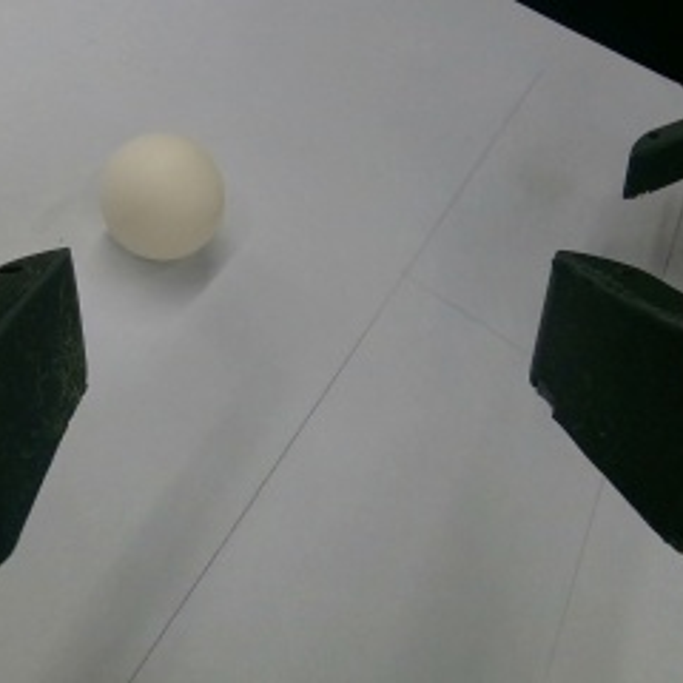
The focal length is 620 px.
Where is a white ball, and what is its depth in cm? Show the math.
Location: (163, 186)
Opposite edges: (162, 135), (162, 260)
Size in pixels = 260 - 135 = 125 px
Actual size ≈ 3.8 cm
Distance = focal length * actual size / size in pixels = 620 * 3.8 / 125 = 18.8 cm
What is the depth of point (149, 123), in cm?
24.5
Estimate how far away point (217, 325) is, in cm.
20.1
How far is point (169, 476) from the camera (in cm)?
17.1
